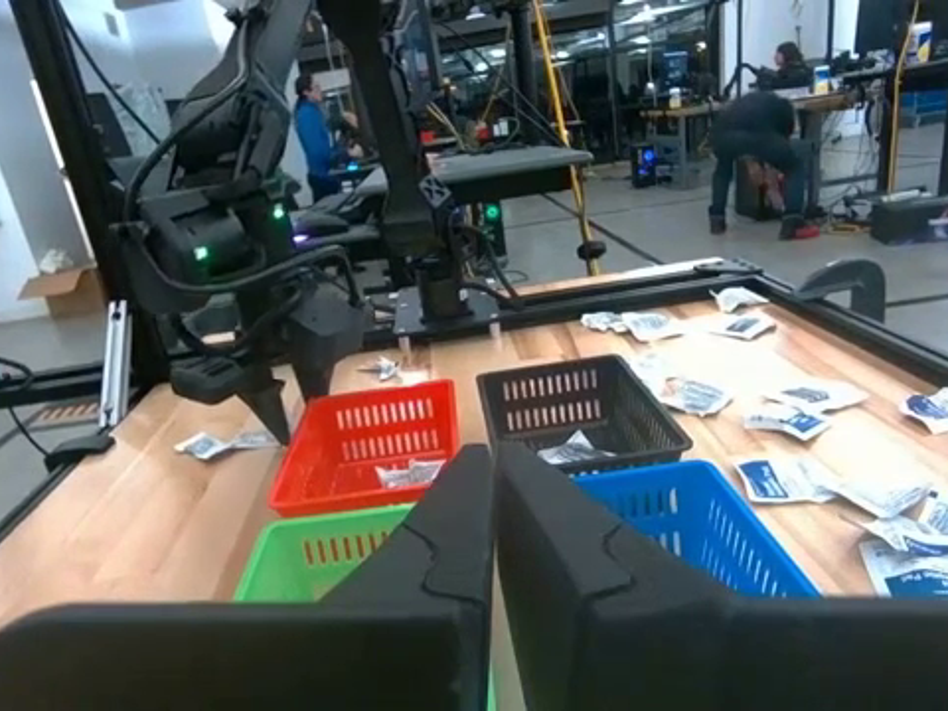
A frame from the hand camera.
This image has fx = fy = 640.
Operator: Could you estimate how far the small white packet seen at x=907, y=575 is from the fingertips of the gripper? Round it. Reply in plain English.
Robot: Distance from the fingertips to the small white packet seen at x=907, y=575: 31 cm.
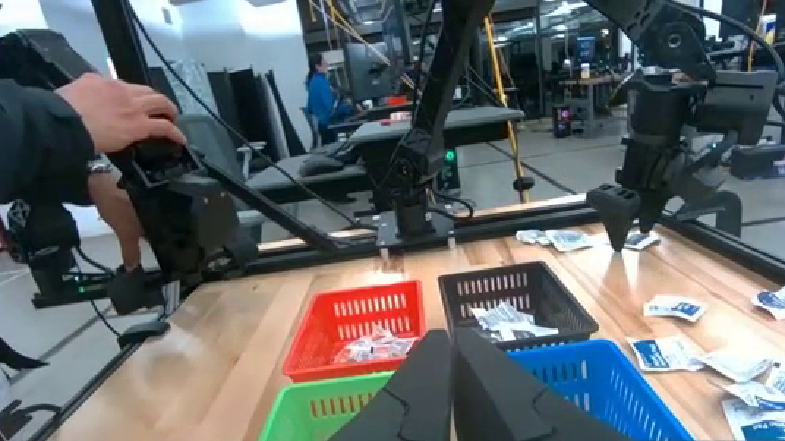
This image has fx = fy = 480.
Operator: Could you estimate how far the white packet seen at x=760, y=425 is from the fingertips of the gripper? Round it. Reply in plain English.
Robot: Distance from the fingertips to the white packet seen at x=760, y=425: 31 cm.
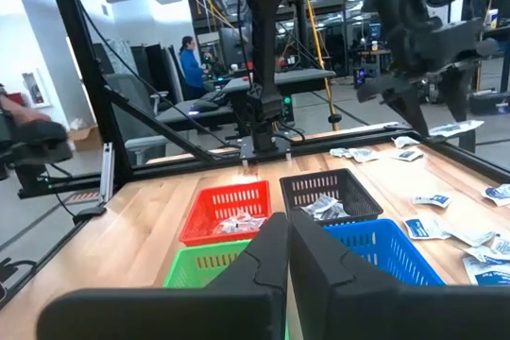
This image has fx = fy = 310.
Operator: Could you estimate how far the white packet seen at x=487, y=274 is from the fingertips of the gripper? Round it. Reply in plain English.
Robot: Distance from the fingertips to the white packet seen at x=487, y=274: 31 cm.
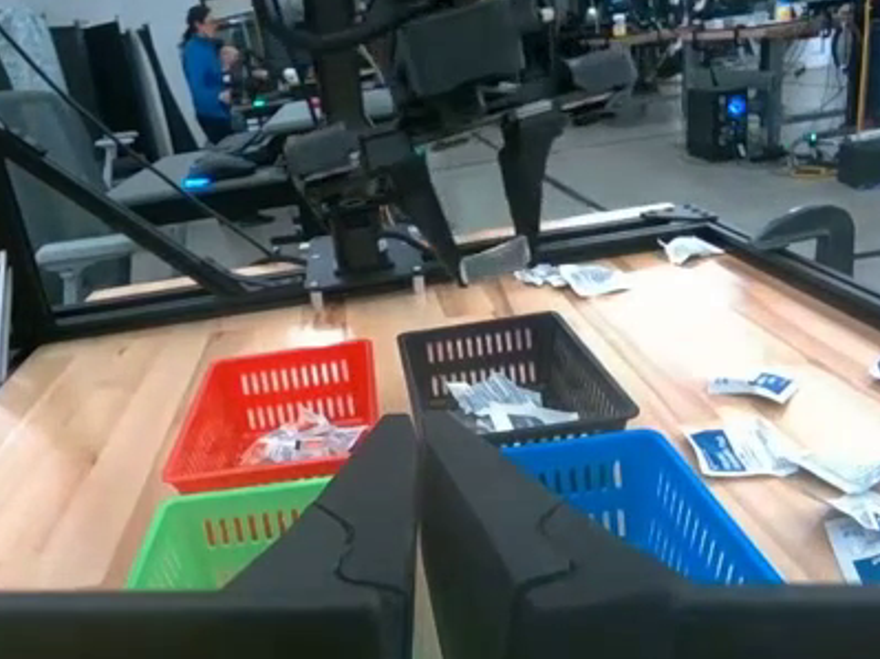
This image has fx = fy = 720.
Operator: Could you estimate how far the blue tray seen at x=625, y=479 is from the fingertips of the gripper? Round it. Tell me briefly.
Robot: Distance from the fingertips to the blue tray: 26 cm.
